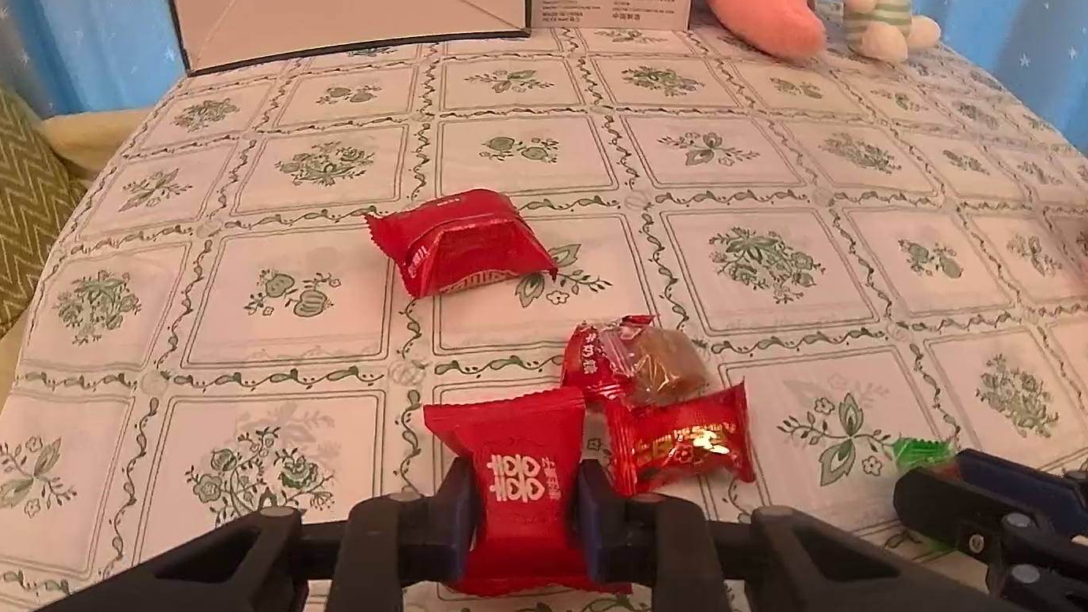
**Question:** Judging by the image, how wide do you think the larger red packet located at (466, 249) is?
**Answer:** 3.6 cm

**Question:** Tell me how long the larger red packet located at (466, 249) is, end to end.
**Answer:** 5.6 cm

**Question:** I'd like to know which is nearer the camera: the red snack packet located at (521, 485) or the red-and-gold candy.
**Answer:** the red snack packet

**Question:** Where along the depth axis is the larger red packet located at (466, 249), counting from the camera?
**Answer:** 21.6 cm

